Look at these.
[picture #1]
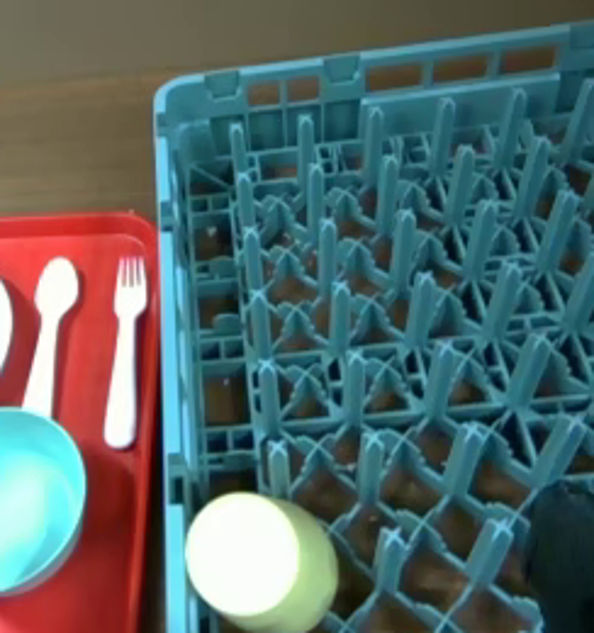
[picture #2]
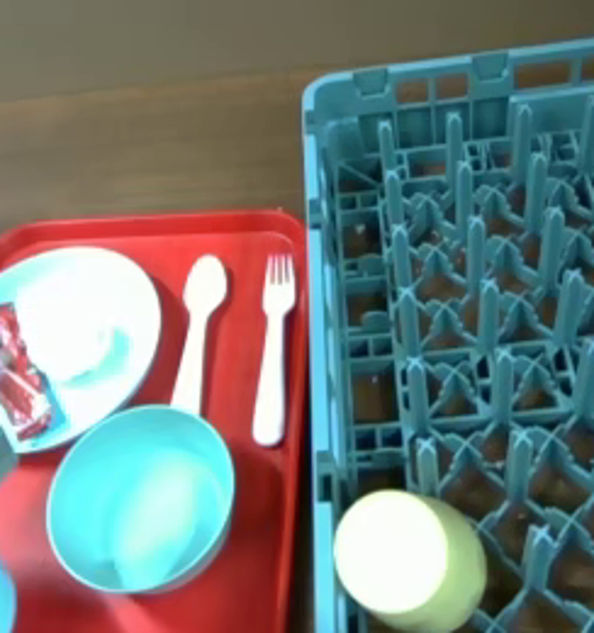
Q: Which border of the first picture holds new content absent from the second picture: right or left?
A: Right.
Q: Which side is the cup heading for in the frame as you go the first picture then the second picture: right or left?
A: Right.
